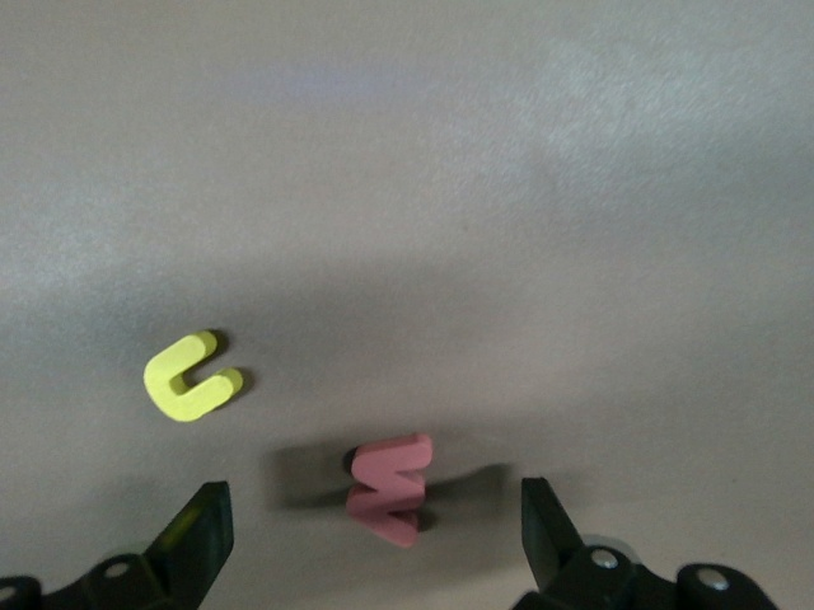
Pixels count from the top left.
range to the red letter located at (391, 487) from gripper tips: 0.011m
